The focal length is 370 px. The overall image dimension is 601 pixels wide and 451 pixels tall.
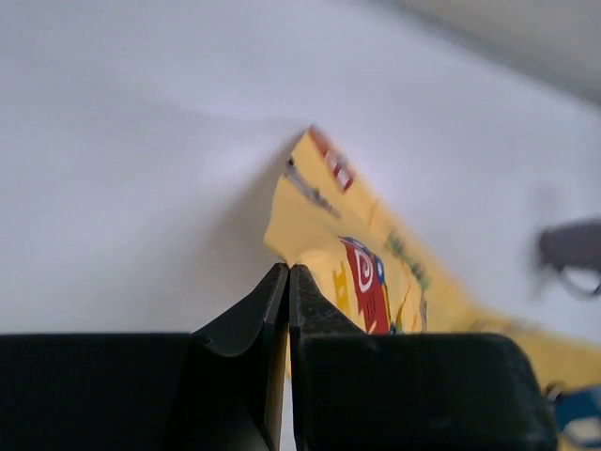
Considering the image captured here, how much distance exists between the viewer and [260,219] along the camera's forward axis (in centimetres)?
42.2

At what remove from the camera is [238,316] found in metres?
0.091

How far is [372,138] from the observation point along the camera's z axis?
48.4 cm

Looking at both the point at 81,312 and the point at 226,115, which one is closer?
the point at 81,312

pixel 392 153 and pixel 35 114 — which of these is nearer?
pixel 35 114

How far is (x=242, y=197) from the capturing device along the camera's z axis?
1.364ft

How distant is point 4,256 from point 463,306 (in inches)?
21.28

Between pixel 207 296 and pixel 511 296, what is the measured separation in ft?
1.483

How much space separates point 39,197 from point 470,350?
41.4cm

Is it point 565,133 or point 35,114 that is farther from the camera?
point 565,133

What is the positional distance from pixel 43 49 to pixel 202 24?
0.161m

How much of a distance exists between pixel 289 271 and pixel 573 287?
658 millimetres

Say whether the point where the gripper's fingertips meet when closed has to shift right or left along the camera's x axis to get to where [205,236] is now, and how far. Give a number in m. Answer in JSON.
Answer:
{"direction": "left", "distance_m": 0.100}

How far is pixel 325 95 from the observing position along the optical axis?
18.23 inches

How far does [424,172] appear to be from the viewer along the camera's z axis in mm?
511

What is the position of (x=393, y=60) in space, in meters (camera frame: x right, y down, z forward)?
(0.126, -0.235, 0.505)

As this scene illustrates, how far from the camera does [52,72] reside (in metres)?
0.357

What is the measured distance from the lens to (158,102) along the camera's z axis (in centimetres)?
39.0

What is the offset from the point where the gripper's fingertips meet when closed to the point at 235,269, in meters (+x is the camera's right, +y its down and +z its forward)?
(-0.069, 0.026, 0.258)

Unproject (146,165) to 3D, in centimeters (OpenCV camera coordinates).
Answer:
(-16.3, -6.8, 38.2)

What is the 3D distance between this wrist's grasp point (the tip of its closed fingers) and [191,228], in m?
0.270

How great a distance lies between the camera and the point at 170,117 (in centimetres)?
39.3

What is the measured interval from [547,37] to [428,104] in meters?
0.197

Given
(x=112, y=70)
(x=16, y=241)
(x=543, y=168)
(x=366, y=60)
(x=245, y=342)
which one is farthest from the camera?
(x=543, y=168)

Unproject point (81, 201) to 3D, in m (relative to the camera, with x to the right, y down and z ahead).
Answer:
(-0.219, -0.029, 0.359)

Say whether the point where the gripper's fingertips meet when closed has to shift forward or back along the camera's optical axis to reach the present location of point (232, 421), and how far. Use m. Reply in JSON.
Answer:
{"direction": "back", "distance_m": 0.090}

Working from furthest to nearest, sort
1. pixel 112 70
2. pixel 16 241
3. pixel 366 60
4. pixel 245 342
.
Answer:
1. pixel 366 60
2. pixel 112 70
3. pixel 16 241
4. pixel 245 342
